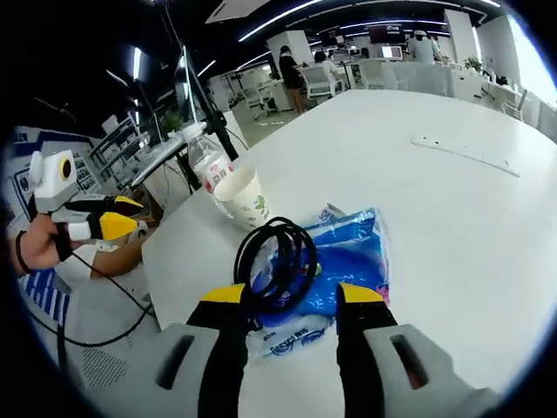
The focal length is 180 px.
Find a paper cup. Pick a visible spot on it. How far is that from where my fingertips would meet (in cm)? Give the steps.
Where the fingertips would meet: pixel (301, 279), depth ≈ 12.8 cm
Paper cup: pixel (244, 211), depth ≈ 24.5 cm
Forward = object depth − fingertip depth = 24.5 − 12.8 = 11.7 cm
Right of the fingertips ≈ -6.7 cm
Down from the fingertips ≈ -4.6 cm
Straight-line distance = √(forward² + right² + down²) = √(11.7² + (-6.7)² + (-4.6)²) = 14.2 cm
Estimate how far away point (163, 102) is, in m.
3.626
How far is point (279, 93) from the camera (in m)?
3.625
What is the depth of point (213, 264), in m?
0.259
